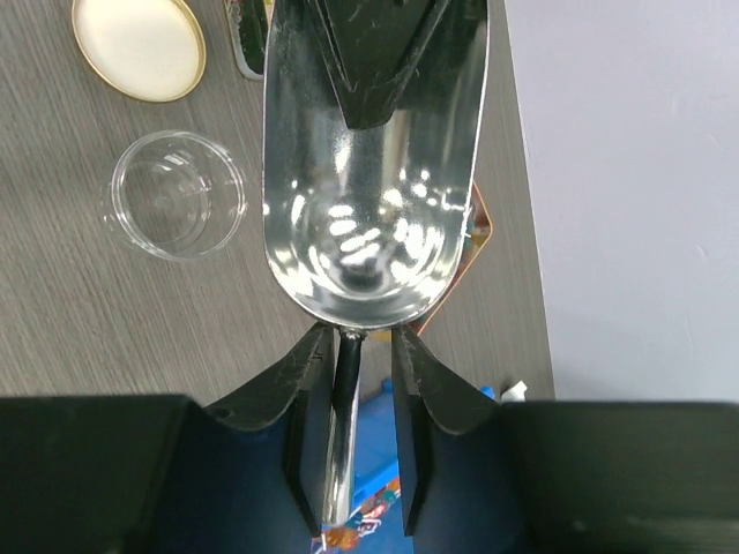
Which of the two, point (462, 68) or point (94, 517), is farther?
point (462, 68)

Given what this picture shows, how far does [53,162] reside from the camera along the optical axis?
0.285 metres

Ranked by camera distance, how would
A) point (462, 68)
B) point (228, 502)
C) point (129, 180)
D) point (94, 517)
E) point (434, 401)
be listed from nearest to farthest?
point (94, 517)
point (228, 502)
point (434, 401)
point (462, 68)
point (129, 180)

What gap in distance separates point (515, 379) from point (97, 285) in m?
0.558

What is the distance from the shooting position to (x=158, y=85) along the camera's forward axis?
1.048 feet

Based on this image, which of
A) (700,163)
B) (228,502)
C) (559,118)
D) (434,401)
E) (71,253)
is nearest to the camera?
(228,502)

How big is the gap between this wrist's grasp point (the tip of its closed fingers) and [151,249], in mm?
187

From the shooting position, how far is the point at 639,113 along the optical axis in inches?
21.13

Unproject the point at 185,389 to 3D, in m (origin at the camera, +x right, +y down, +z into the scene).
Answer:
(-0.144, 0.087, 0.347)

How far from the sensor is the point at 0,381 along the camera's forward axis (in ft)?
0.895

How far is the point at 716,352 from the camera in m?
0.558

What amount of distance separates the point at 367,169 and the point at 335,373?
0.059 metres

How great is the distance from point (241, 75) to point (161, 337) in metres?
0.217

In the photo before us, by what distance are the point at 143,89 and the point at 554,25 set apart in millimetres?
509

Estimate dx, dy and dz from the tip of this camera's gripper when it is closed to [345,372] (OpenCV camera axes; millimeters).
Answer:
(-4, 9, -21)

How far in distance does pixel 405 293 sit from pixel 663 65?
0.551 metres

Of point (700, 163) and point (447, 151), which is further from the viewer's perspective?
point (700, 163)

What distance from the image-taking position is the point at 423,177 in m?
0.127

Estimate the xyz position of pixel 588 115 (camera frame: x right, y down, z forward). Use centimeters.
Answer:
(28.0, -20.7, 57.9)

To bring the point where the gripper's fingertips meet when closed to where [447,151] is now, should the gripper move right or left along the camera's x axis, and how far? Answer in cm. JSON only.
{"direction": "right", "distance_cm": 2.4}

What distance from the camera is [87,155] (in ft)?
0.974

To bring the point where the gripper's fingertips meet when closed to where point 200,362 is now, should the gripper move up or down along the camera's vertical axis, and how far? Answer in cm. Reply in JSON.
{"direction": "down", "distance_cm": 5.0}

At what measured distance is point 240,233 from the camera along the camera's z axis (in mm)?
372

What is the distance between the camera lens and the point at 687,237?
1.776 ft

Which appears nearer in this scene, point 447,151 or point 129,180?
point 447,151

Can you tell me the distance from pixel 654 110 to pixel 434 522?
607mm

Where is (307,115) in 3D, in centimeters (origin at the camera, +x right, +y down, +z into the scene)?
(-1.8, -4.5, 12.7)
